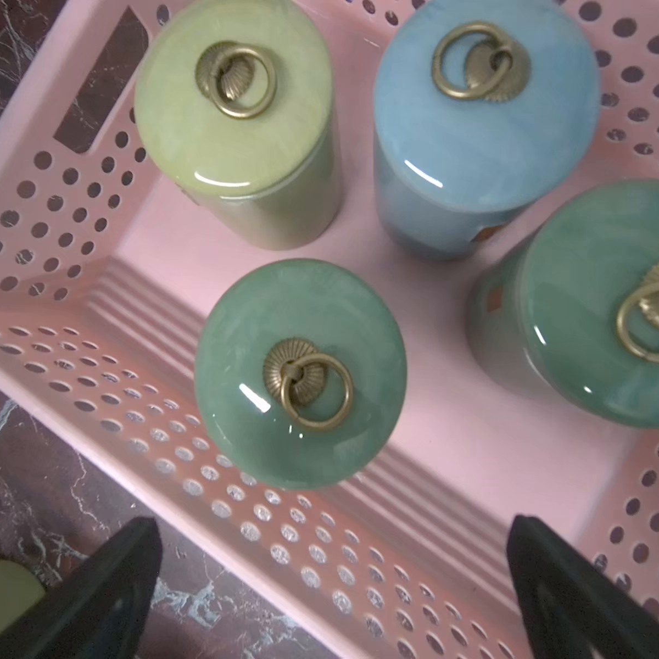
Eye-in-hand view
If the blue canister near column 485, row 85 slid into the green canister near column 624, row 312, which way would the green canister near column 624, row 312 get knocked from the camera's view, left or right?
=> Right.
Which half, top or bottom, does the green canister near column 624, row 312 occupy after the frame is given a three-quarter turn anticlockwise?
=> Bottom.
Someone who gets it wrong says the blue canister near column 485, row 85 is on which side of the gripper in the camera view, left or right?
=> Left.
